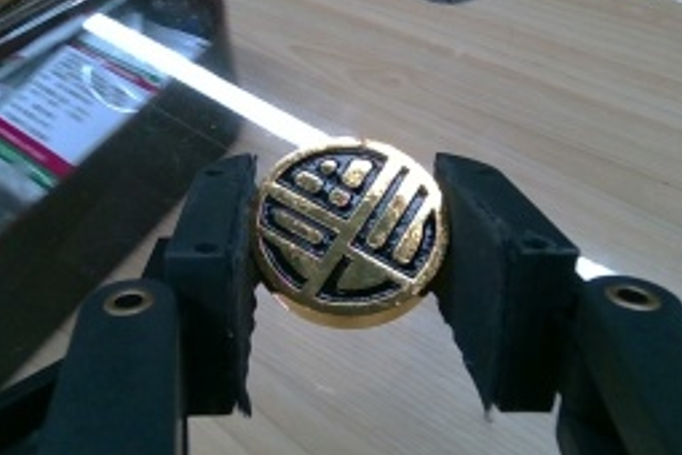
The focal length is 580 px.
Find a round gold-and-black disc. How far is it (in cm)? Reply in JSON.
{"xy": [351, 228], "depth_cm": 8.3}
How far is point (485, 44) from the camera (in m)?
0.32
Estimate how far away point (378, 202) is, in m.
0.09
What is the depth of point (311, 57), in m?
0.33
